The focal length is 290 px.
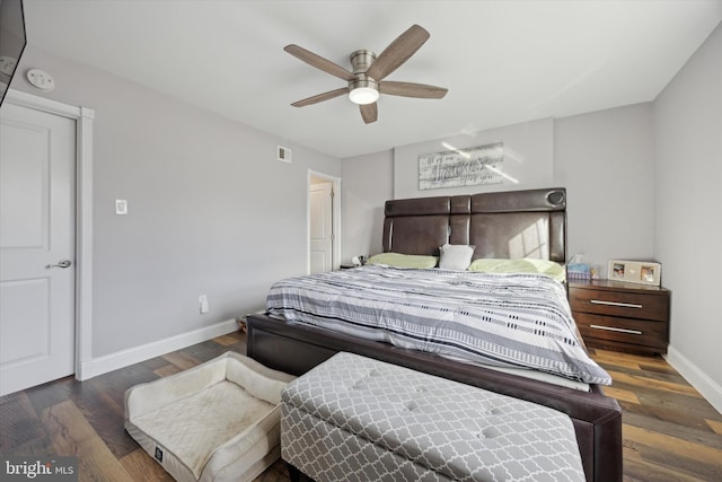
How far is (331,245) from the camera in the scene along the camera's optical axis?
5027mm

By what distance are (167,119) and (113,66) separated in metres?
0.53

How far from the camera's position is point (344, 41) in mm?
1977

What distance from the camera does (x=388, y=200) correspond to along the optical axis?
446cm

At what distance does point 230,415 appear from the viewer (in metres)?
1.71

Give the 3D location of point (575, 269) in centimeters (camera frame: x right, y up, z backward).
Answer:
(234, -31, -311)

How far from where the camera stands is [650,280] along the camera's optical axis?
9.07ft

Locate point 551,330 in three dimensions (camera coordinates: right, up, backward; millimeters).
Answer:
(838, -393, -1259)

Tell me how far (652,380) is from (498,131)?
2.87 metres

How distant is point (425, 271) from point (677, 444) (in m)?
1.91

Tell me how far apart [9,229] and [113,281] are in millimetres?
698

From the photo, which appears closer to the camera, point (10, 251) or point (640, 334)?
point (10, 251)

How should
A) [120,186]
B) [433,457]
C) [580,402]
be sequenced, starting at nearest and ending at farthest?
[433,457], [580,402], [120,186]

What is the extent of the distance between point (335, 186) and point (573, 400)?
14.4 ft

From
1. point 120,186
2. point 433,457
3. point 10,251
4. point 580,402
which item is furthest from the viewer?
point 120,186

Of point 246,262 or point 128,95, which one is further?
point 246,262

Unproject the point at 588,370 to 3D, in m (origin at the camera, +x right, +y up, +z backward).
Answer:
(0.90, -0.52, -1.13)

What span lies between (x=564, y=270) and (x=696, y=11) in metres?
2.02

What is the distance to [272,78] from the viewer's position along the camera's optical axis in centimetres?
246

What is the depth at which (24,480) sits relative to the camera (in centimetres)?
126

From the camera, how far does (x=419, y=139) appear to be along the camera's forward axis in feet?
13.2

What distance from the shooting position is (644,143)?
9.68 ft
